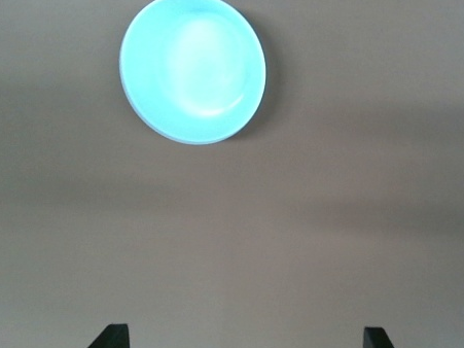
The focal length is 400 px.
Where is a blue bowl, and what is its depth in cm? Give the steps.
Pixel: (192, 58)
Edge pixels: (119, 67), (264, 67)
Span in pixels = 264 - 119 = 145 px
Physical span ≈ 12.0 cm
Depth = focal length * physical span / span in pixels = 400 * 12.0 / 145 = 33.1 cm
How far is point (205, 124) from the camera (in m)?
0.38
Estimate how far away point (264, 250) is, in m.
0.44
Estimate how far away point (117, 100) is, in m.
0.39
